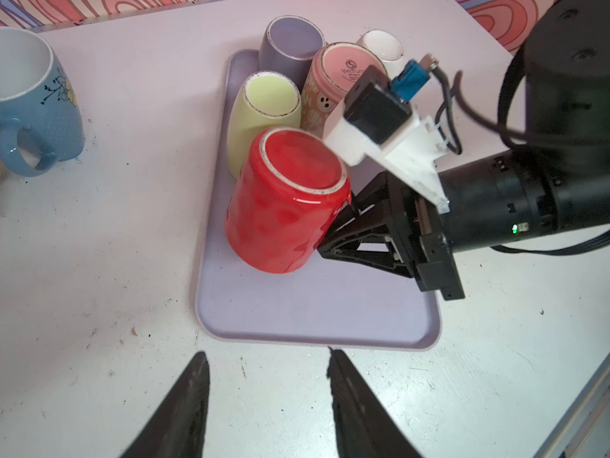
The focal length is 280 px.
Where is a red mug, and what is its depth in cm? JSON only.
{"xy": [290, 196], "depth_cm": 17.8}
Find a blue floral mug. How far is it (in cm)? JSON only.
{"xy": [1, 72], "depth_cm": 26.5}
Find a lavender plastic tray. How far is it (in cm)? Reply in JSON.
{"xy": [337, 303], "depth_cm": 30.5}
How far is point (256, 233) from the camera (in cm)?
20.9
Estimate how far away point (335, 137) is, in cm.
16.8
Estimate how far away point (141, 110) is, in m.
0.362
